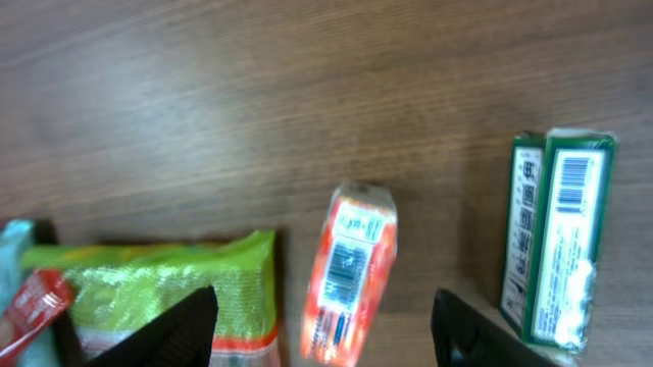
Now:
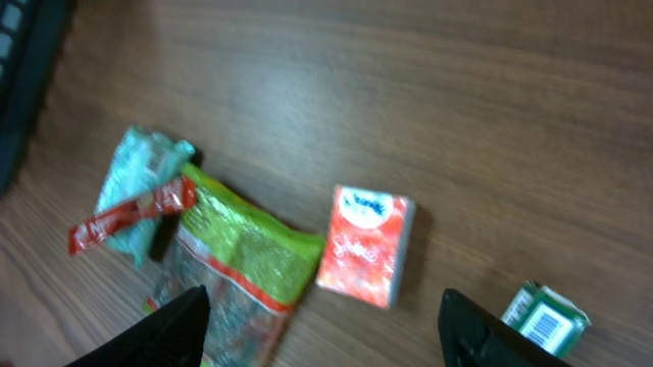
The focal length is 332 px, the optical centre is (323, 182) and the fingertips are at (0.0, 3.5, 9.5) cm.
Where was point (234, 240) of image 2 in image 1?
[156, 303]
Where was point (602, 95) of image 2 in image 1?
out of view
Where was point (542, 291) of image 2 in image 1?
[549, 136]
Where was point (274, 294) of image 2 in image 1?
[249, 330]
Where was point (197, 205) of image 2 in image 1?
[80, 292]
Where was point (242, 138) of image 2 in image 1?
[86, 172]
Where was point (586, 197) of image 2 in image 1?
[527, 2]
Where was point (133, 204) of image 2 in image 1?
out of view
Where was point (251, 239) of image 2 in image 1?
[178, 288]
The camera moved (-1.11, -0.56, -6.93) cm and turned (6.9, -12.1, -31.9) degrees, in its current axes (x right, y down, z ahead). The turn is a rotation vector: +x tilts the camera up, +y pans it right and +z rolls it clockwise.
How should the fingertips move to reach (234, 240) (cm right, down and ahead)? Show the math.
Match in image 1: (156, 303)
Lens distortion: small
Without the rotation = (156, 303) rotated by (-6.9, 12.1, 31.9) degrees = (184, 251)
Shift in x = 184 - 234 = -50 px
Pixels from centre = 184 - 323 = -139 px
Depth = (focal length * move right - pixels from centre * move ahead) / shift = (332 * (-1.11) - (-139) * (-6.93)) / (-50) = (-368.52 - 963.27) / (-50) = -1331.79 / (-50) = 26.6 cm
Right of the camera = (x - centre x) * depth / focal length = (234 - 323) * 26.6 / 332 = -7.1 cm
Down from the camera = (y - centre y) * depth / focal length = (240 - 182) * 26.6 / 332 = 4.6 cm
From the fingertips = (right, down, depth) - fingertips = (-7.1, 4.6, 26.6) - (0.0, 3.5, 9.5) = (-7.1, 1.1, 17.1) cm
Would the fingertips close on that exact spot? no
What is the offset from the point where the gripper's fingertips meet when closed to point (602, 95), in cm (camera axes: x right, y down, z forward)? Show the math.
Match in image 1: out of view, so can't triangulate
Depth: about 20.2 cm
Right of the camera: about 17.2 cm
Down from the camera: about -5.4 cm
From the fingertips = (right, down, depth) - fingertips = (17.2, -5.4, 20.2) - (0.0, 3.5, 9.5) = (17.2, -8.9, 10.7) cm
Would the fingertips close on that exact spot? no
